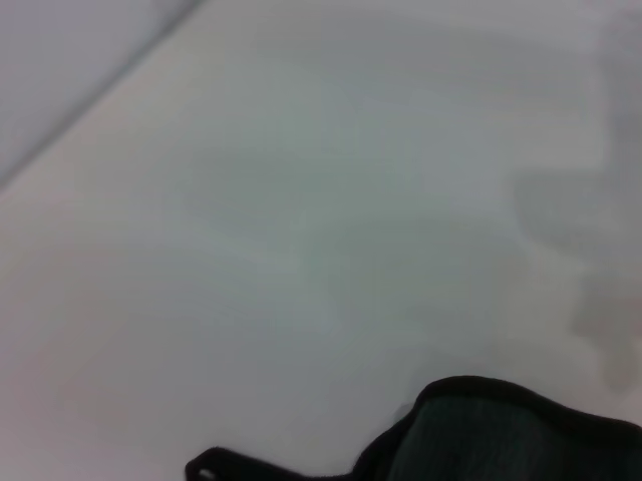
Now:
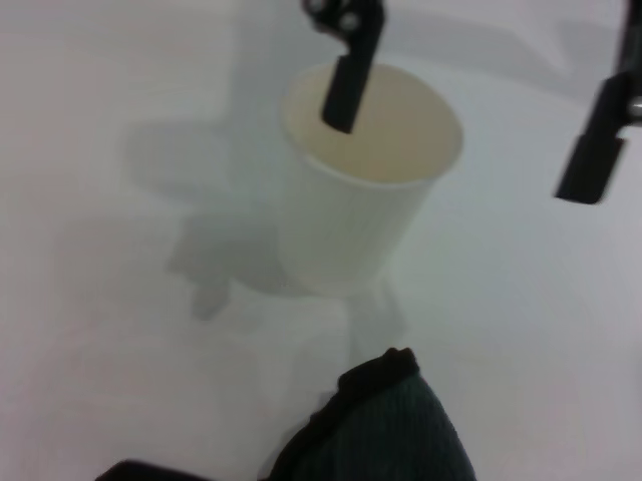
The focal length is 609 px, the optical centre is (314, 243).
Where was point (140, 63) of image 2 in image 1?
[526, 101]
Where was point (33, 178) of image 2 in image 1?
[433, 207]
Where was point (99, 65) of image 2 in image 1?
[487, 101]
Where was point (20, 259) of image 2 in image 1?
[426, 281]
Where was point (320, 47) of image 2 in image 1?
out of view
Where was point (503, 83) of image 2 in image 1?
out of view
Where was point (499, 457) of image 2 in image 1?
out of view
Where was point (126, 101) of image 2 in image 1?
[514, 139]
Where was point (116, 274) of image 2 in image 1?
[514, 311]
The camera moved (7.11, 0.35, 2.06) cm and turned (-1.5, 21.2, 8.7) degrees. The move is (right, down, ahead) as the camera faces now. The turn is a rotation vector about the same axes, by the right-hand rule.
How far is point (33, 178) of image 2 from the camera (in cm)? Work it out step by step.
Match in image 1: (433, 207)
Lens distortion: small
With the camera's turn undone = (433, 207) rotated by (1.5, -21.2, -8.7) degrees = (198, 191)
Disparity in x = 198 − 33 = 165 px
Pixels from centre = 198 − 314 = -116 px
Depth = (focal length × move right − pixels from centre × move ahead) ÷ disparity = (609 × 7.11 − (-116) × 2.06) ÷ 165 = (4329.99 − (-238.96)) ÷ 165 = 4568.95 ÷ 165 = 27.7 cm
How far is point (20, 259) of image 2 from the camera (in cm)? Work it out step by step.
Match in image 1: (426, 281)
Lens distortion: small
With the camera's turn undone = (426, 281) rotated by (1.5, -21.2, -8.7) degrees = (202, 265)
Disparity in x = 202 − 20 = 182 px
Pixels from centre = 202 − 314 = -112 px
Depth = (focal length × move right − pixels from centre × move ahead) ÷ disparity = (609 × 7.11 − (-112) × 2.06) ÷ 182 = (4329.99 − (-230.72)) ÷ 182 = 4560.71 ÷ 182 = 25.1 cm
